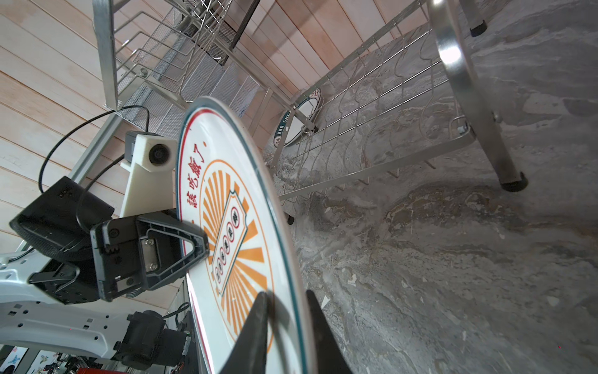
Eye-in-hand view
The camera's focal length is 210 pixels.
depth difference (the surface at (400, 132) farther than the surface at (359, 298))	7.0 cm
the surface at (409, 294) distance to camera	20.7 cm
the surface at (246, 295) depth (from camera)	13.2 cm
